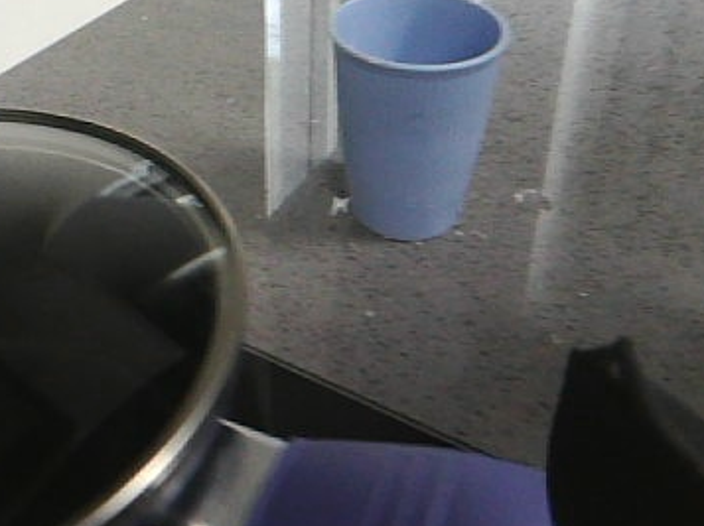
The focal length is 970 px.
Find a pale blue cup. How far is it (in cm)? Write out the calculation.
Position in the image: (409, 144)
Edges: (338, 95), (483, 133)
Size in the image = sqrt((483 - 338)^2 + (133 - 95)^2) = 150 px
True size: about 7.0 cm
Depth = focal length * true size / size in the image = 970 * 7.0 / 150 = 45.3 cm
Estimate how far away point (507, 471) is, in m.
0.19
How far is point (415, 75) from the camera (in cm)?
42.6
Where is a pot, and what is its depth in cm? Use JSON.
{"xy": [89, 507], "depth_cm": 18.7}
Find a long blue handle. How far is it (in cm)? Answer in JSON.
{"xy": [357, 523], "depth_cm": 18.9}
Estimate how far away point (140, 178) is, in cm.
28.0
